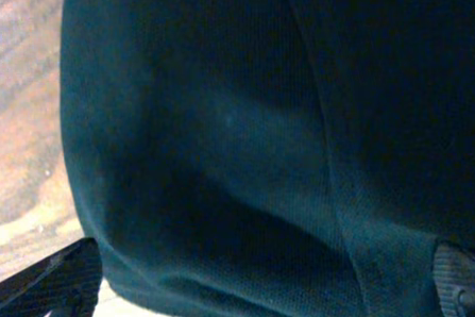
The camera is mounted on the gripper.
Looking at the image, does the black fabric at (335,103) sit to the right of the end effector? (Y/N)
Y.

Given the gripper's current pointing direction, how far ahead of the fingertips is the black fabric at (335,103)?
Around 1.6 cm forward.

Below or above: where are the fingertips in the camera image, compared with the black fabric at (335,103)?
The fingertips appear below the black fabric at (335,103) in the camera image.

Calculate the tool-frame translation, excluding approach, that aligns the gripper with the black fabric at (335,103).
The gripper should go 1.9 cm right and 4.1 cm up.

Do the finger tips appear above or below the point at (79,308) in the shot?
The finger tips appear above the point at (79,308) in the shot.

